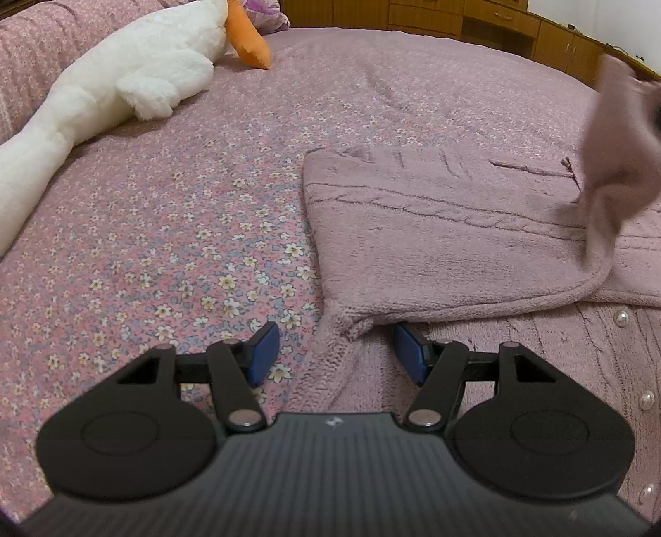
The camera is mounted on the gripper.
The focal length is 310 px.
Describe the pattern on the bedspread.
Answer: The bedspread has a pattern of small flowers.
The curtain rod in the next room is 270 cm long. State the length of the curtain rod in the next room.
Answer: The curtain rod in the next room is 270 cm long.
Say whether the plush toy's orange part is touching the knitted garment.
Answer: No, the orange part is not touching the knitted garment.
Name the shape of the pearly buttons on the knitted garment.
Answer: Round
How far is the surface at x=595, y=267 from me, looking through this camera?
Answer: 180 mm
